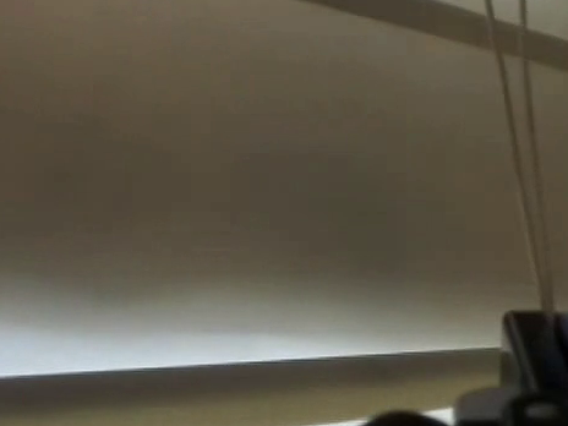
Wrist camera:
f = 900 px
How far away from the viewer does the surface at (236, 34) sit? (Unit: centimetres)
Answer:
43.6 centimetres
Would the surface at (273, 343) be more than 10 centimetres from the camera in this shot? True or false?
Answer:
True
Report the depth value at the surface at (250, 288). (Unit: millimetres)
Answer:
346 millimetres
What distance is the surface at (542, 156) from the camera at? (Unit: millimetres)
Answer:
527 millimetres
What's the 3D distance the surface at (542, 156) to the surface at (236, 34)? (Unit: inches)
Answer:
8.1 inches
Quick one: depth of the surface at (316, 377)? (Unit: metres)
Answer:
0.308 metres
